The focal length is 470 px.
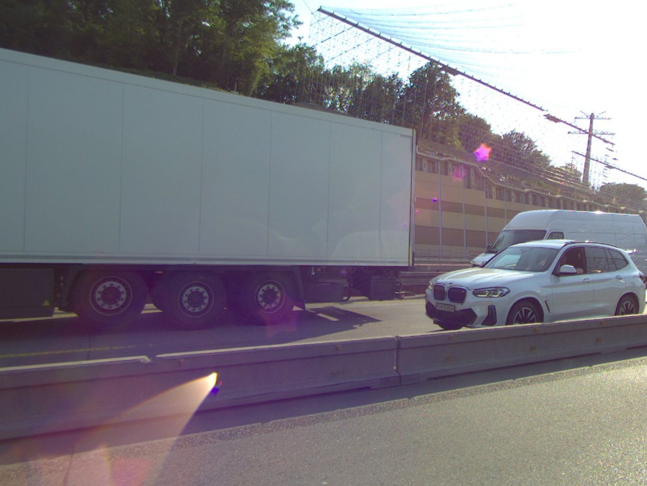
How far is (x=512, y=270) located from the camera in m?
7.77

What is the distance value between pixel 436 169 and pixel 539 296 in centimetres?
6228

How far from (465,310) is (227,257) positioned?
4.19 metres

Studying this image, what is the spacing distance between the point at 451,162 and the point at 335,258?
6501 cm

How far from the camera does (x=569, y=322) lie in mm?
6438

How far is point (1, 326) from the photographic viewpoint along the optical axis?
8186 mm

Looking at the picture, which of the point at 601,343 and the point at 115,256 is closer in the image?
the point at 601,343

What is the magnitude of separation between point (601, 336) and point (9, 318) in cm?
994

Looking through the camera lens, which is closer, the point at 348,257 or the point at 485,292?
the point at 485,292

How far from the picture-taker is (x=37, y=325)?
7.92m

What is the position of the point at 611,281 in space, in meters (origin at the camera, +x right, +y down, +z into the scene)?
(5.29, 0.67, 8.16)

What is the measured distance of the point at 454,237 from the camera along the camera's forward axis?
6746cm

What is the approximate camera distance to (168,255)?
8044mm

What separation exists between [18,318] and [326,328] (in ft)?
17.6

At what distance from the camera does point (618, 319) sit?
22.9 feet

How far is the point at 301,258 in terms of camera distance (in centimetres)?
908

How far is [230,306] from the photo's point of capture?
10.6 m

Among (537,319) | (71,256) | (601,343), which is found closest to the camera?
(537,319)

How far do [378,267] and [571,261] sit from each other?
3967 millimetres

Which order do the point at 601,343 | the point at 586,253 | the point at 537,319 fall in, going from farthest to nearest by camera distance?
the point at 586,253, the point at 601,343, the point at 537,319

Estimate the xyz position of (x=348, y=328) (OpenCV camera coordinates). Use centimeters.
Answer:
(45, 146, 833)

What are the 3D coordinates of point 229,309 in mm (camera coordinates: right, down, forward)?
(-1998, 1368, 10400)

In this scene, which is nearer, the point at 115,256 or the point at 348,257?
the point at 115,256
